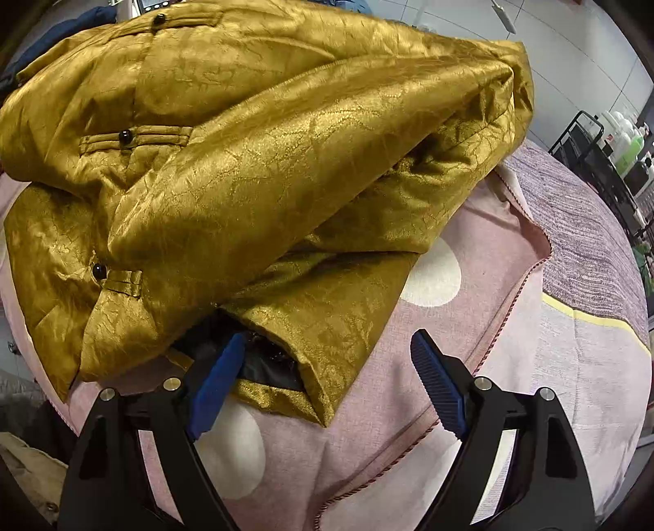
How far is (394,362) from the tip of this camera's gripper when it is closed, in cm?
4.3

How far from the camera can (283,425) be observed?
0.109m

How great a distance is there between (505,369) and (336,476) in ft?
0.408

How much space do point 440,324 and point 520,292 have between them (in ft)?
0.276

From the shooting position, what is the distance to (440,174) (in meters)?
0.108

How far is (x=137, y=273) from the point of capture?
0.242ft

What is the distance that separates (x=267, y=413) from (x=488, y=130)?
20.3 centimetres

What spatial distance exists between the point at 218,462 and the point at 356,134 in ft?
0.529

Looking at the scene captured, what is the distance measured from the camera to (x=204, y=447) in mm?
95

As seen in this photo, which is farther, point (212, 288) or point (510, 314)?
point (510, 314)

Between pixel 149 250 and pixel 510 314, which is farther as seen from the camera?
pixel 510 314

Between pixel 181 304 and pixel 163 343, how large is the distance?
0.065ft

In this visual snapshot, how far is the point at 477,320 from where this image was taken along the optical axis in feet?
0.488

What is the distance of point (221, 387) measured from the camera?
7.7 centimetres

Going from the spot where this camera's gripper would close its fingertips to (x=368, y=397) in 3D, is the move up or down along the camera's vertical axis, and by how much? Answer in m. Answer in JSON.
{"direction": "down", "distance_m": 0.036}

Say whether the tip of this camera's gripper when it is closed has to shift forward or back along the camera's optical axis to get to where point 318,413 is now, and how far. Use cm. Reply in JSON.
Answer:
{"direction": "back", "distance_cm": 3.8}

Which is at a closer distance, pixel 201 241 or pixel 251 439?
pixel 201 241

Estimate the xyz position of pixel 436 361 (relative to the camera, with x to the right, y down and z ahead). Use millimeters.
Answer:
(41, 36, 81)

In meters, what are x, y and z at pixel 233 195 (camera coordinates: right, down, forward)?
(-0.027, -0.020, 0.067)

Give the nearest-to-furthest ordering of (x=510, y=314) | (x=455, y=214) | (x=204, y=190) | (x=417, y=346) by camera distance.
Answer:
(x=204, y=190) < (x=417, y=346) < (x=510, y=314) < (x=455, y=214)

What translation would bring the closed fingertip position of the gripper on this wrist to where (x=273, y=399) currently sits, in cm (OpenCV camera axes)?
(-2.4, 2.1, -3.5)

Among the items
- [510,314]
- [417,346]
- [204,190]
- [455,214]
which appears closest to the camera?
[204,190]

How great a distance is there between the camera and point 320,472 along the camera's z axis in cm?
9.7

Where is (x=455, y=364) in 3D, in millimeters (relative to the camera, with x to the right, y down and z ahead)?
(47, 36, 77)

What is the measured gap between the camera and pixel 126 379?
0.103 m

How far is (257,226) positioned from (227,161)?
0.022m

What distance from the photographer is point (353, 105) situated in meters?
0.070
